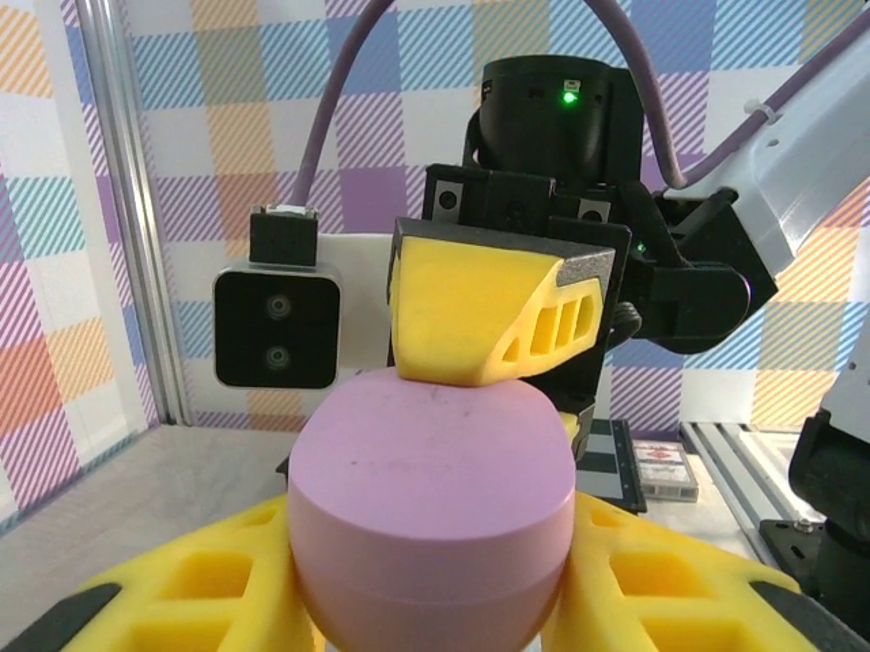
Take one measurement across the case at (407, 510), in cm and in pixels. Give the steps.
Real span ~ 3.6 cm
Endpoints: (288, 510), (574, 510)
Span in pixels = 574 - 288 = 286 px
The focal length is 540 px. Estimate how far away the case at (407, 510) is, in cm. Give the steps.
Distance from the camera = focal length * real span / span in pixels = 540 * 3.6 / 286 = 6.8 cm
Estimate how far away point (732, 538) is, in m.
0.478
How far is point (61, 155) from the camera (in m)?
0.634
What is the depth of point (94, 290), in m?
0.686
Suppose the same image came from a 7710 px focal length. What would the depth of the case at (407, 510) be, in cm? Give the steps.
Distance from the camera = focal length * real span / span in pixels = 7710 * 3.6 / 286 = 97.0 cm
